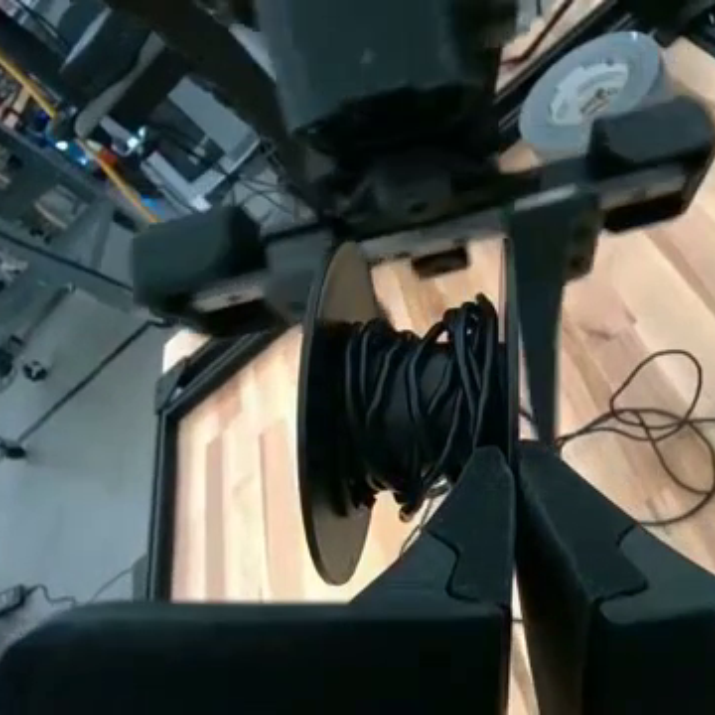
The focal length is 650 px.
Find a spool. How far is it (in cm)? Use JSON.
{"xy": [606, 78], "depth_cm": 59.0}
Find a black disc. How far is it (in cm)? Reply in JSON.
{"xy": [328, 455], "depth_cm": 13.2}
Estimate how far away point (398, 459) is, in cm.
14.0
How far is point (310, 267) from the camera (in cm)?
20.0
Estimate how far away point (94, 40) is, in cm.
85.1
